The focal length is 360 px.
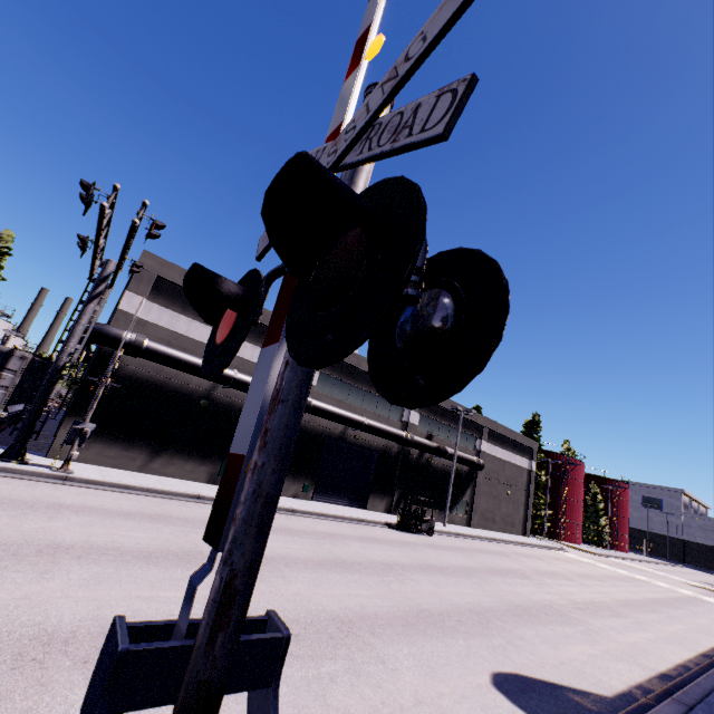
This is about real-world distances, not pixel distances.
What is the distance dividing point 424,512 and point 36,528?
20.6m

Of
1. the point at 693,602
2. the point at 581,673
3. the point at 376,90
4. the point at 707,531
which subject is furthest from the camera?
the point at 707,531

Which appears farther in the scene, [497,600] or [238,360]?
[238,360]

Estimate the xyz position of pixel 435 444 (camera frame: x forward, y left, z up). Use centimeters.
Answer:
(3045, -671, -747)

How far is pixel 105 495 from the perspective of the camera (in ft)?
42.5

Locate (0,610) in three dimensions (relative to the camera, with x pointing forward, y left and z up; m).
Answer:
(5.06, 5.05, -3.60)

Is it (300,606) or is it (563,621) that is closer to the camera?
(300,606)

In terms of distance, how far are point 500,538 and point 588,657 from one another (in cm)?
2462

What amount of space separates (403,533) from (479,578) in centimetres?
751

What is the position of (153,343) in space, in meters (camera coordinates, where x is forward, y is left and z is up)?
(17.83, 10.17, 0.70)

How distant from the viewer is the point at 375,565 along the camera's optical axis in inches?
501

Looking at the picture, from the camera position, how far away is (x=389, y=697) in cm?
530

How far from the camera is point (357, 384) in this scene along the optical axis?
90.1 feet

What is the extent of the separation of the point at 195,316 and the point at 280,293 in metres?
20.2

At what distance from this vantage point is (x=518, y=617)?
1077 cm

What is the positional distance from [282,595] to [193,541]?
374cm

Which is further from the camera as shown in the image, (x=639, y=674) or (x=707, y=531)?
(x=707, y=531)

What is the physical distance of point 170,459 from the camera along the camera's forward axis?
750 inches

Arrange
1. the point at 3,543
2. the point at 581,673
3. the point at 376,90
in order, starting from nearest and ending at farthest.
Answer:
the point at 376,90 < the point at 3,543 < the point at 581,673

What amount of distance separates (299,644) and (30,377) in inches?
854

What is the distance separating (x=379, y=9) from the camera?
3.26 metres

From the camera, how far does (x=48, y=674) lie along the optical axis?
4137 mm

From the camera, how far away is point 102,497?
12672 mm
